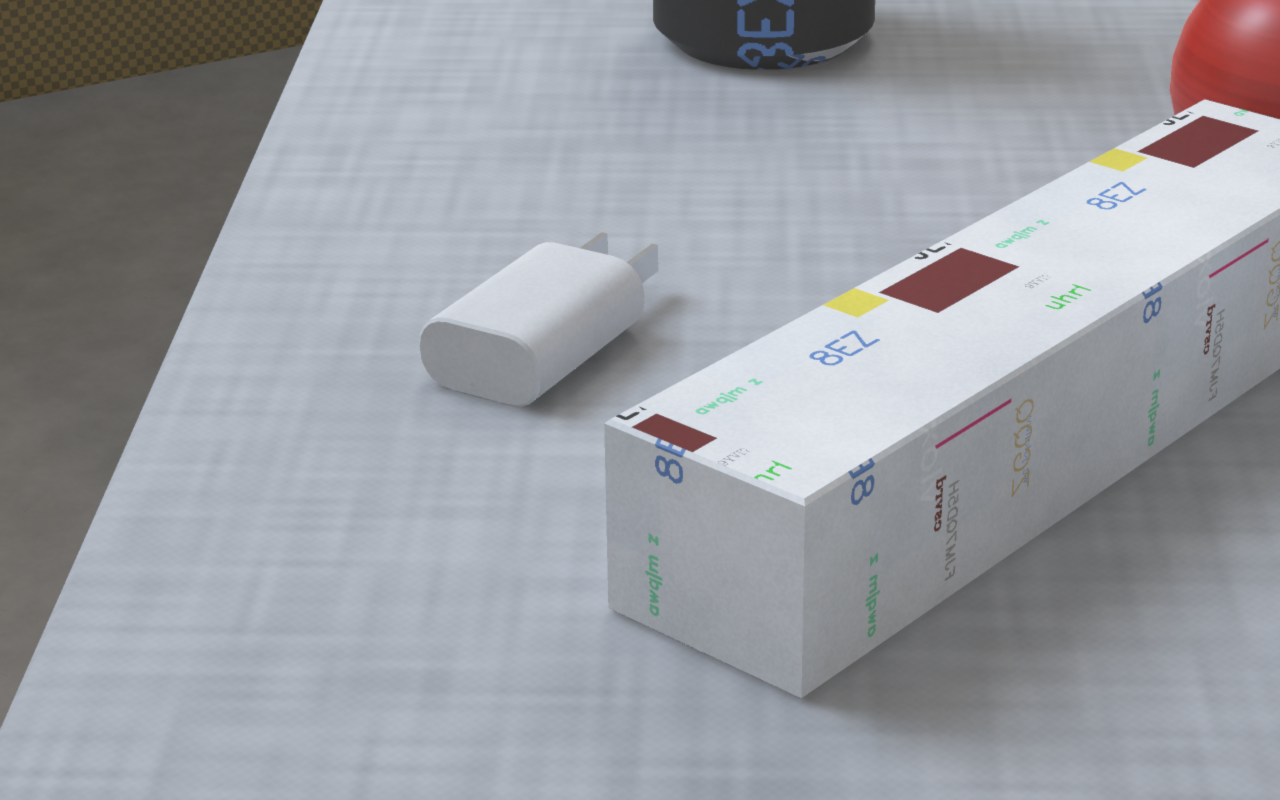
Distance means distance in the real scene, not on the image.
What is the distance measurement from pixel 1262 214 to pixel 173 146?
97.87 inches

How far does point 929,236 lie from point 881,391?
6.13 inches

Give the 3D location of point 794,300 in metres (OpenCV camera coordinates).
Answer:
(0.034, -0.022, 0.577)

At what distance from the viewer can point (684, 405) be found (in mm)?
452

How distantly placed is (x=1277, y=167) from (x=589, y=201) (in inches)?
6.51

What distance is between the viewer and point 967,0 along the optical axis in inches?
29.42

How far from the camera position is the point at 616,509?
0.46 m

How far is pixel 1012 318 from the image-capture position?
480 millimetres

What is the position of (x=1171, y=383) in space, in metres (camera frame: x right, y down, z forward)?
(0.102, -0.003, 0.508)

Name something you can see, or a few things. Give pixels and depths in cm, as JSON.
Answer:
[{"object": "plug", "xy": [536, 320], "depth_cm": 53.3}]

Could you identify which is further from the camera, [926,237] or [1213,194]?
[926,237]

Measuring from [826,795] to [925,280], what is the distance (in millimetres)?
117

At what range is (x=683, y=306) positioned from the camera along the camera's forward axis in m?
0.57

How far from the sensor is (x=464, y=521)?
0.49 m

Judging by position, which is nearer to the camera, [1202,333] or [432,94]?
[1202,333]

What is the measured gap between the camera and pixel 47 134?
9.671ft

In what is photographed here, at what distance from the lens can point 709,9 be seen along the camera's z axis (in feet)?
2.27

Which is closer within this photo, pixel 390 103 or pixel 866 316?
pixel 866 316
